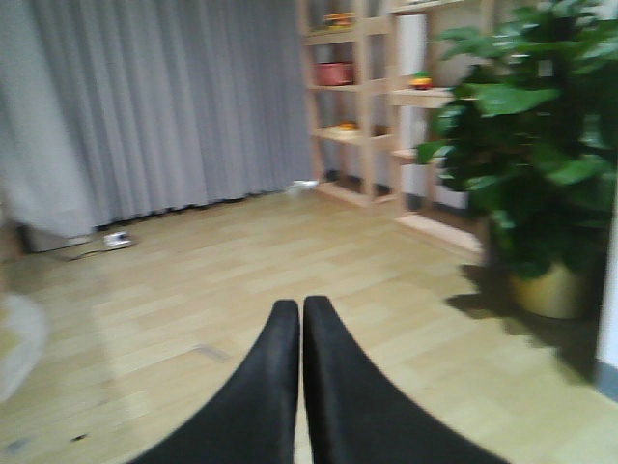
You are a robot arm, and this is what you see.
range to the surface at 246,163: 3.5 meters
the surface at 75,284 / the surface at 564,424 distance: 2.1 meters
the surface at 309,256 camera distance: 2.5 meters
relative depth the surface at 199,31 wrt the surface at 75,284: 0.8 meters
